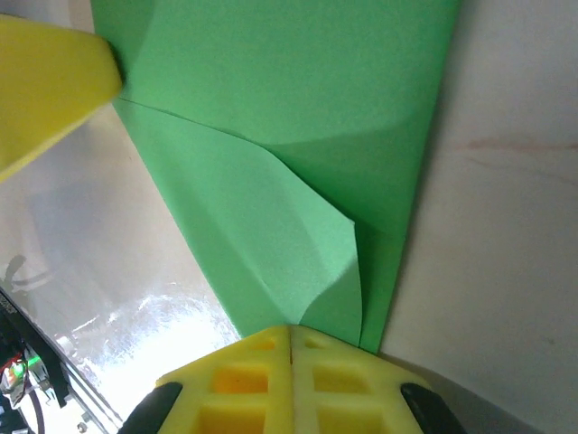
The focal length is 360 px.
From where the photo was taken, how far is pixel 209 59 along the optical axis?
7.8cm

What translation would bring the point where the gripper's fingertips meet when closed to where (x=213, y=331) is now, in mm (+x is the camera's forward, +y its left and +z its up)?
(26, 26, -5)

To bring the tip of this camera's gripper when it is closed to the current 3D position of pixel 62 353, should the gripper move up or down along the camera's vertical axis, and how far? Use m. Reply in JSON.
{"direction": "down", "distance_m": 0.076}

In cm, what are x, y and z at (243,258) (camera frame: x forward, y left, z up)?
(9.4, 1.2, -1.1)

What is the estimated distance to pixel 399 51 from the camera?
54 millimetres

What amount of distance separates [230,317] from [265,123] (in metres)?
0.061

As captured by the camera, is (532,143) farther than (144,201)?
No

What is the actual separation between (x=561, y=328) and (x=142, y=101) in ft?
0.347

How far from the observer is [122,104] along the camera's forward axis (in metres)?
0.105

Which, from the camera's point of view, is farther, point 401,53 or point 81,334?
point 81,334

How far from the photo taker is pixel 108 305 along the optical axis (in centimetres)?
17.5

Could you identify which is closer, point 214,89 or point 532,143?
point 532,143

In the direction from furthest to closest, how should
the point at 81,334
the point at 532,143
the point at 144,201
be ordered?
1. the point at 81,334
2. the point at 144,201
3. the point at 532,143

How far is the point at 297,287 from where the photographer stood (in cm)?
8.4

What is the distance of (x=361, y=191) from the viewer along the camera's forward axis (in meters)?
0.065

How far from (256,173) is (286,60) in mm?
25

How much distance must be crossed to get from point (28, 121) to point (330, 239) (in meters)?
0.074

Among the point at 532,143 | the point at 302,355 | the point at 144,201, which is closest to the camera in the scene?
the point at 532,143

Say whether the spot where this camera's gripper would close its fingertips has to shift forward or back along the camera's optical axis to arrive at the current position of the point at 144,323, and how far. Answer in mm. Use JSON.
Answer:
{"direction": "forward", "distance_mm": 60}

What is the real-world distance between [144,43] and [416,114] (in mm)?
72

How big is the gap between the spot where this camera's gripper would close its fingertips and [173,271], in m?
0.052

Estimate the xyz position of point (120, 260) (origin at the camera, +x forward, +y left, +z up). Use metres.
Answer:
(0.147, 0.069, -0.018)

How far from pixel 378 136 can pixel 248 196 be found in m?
0.035

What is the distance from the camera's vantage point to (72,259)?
18.6 cm

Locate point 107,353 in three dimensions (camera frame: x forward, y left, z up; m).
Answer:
(0.205, 0.105, -0.079)

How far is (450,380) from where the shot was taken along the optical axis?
0.069m

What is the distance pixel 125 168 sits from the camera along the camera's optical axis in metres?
0.118
